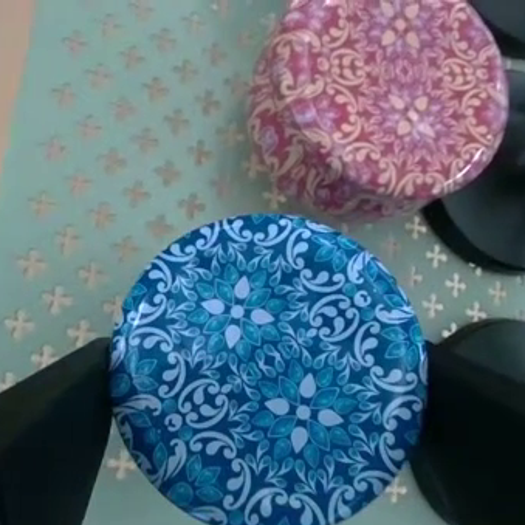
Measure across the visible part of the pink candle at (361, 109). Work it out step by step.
Physical size ~ 6.4 cm
Edges: (250, 109), (508, 109)
Apparent size = 508 - 250 = 258 px
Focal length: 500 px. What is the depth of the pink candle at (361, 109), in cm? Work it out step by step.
Depth = focal length * physical size / apparent size = 500 * 6.4 / 258 = 12.4 cm
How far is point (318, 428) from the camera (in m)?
0.090
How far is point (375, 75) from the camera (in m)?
0.115
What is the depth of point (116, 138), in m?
0.138
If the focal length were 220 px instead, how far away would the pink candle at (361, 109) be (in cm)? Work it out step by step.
Depth = focal length * physical size / apparent size = 220 * 6.4 / 258 = 5.5 cm
